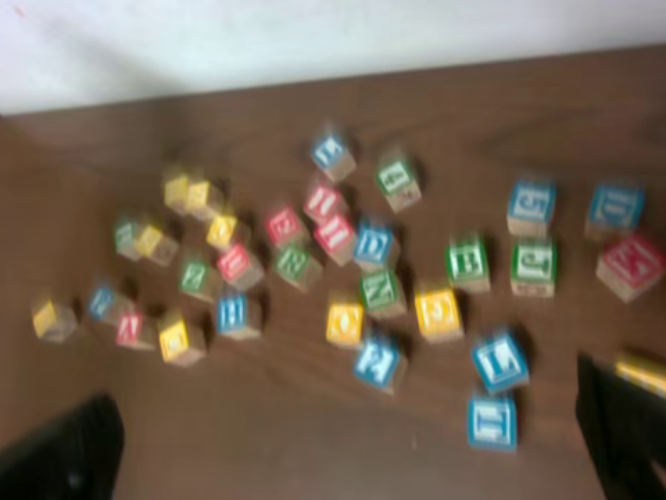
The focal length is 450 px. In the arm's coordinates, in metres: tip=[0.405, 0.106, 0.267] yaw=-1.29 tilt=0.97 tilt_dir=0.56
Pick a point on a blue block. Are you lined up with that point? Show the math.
Blue block: at (490, 411)
Going straight down, the gripper lands at: (475, 466)
Gap right in the picture ~ 0.017 m
Gap up in the picture ~ 0.031 m
Picture right, in the arm's axes = (cos(yaw), sin(yaw)) = (cos(-1.29), sin(-1.29)) = (0.277, -0.961)
Picture up, in the arm's axes = (-sin(yaw), cos(yaw)) = (0.961, 0.277)
Move = gap right * picture right + gap up * picture up = 0.017 * (0.277, -0.961) + 0.031 * (0.961, 0.277) = (0.034, -0.008) m
Goal = tip + move = (0.405, 0.106) + (0.034, -0.008) = (0.439, 0.098) m
Distance to move = sqrt(0.034**2 + (-0.008)**2) = 0.035 m
Lined up (within 0.02 m)? 0.035 >= 0.02, so no
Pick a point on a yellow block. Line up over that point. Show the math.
Yellow block: at (434, 303)
Going straight down, the gripper lands at: (475, 466)
Gap right in the picture ~ -0.011 m
Gap up in the picture ~ 0.113 m
Picture right, in the arm's axes = (cos(yaw), sin(yaw)) = (cos(-1.29), sin(-1.29)) = (0.277, -0.961)
Picture up, in the arm's axes = (-sin(yaw), cos(yaw)) = (0.961, 0.277)
Move = gap right * picture right + gap up * picture up = -0.011 * (0.277, -0.961) + 0.113 * (0.961, 0.277) = (0.106, 0.042) m
Goal = tip + move = (0.405, 0.106) + (0.106, 0.042) = (0.511, 0.148) m
Distance to move = sqrt(0.106**2 + 0.042**2) = 0.114 m
Lined up before the move (within 0.02 m)? 0.114 >= 0.02, so no
